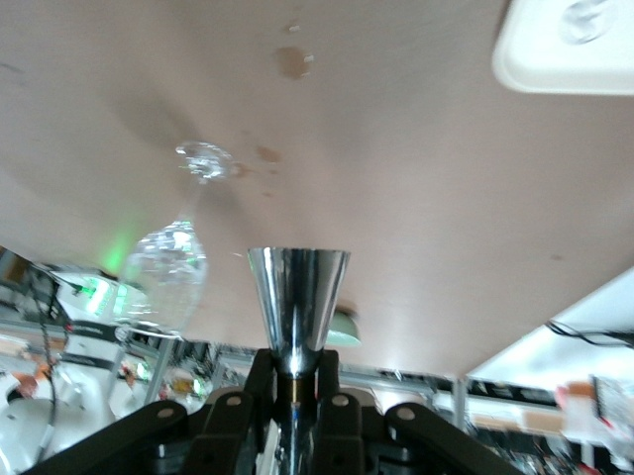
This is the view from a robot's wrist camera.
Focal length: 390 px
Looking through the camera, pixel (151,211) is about 57.5 cm away.
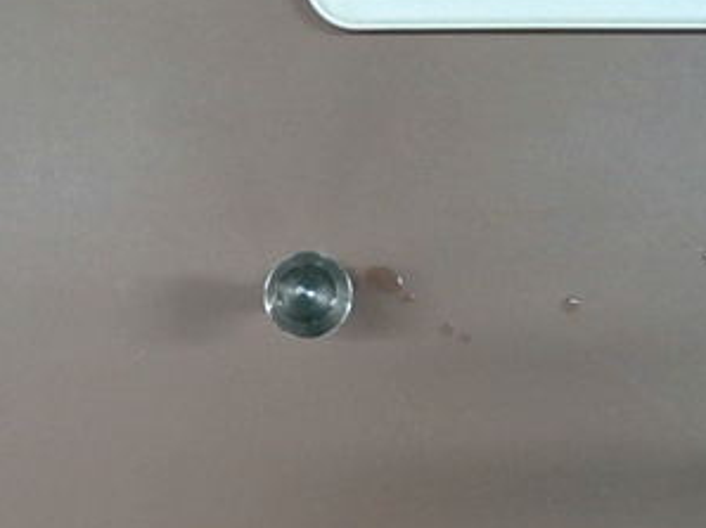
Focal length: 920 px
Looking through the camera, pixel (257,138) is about 61.2 cm away.
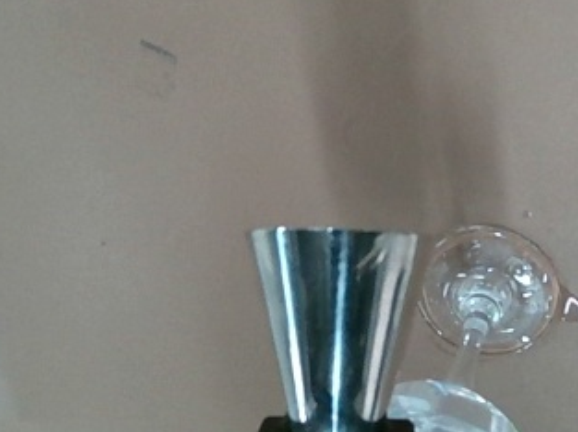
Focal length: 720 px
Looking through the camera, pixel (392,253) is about 13.4 cm away.
